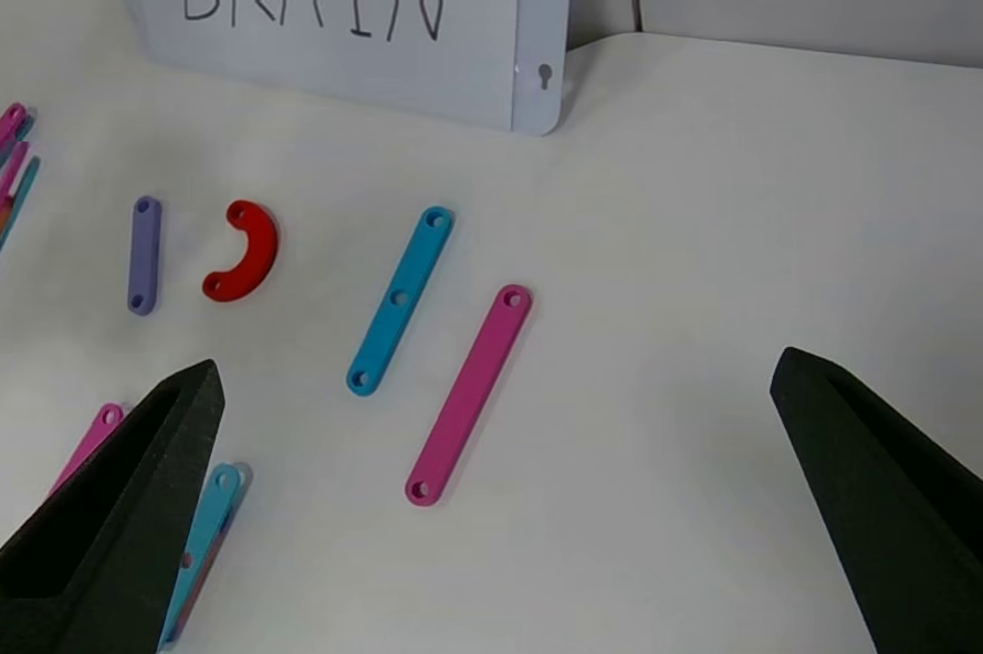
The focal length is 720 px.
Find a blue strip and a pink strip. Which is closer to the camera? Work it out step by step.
Blue strip: at (435, 224), depth ≈ 42.3 cm
Pink strip: at (479, 373), depth ≈ 38.4 cm
Depths: 38.4 < 42.3
Closer to the camera: pink strip
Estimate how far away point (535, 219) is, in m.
0.402
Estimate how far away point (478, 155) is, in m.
0.425
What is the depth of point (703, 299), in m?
0.360
